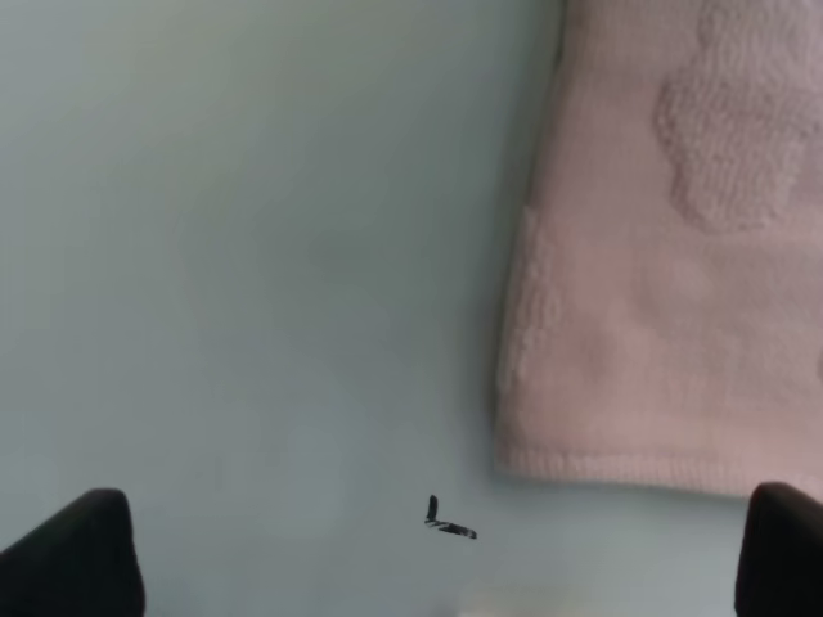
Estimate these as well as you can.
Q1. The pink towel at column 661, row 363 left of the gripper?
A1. no

